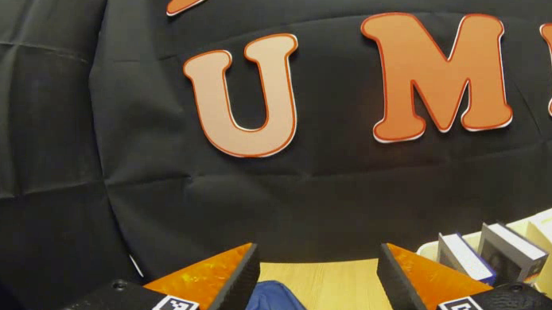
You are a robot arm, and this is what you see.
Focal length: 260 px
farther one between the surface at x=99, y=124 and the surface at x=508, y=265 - The surface at x=99, y=124.
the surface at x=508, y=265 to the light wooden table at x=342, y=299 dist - 40.3 cm.
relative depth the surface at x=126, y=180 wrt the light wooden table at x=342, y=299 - 14.2 cm.
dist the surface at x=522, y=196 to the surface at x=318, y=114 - 61.9 cm.
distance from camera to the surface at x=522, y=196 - 43.4 cm.
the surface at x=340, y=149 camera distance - 56.3 cm.
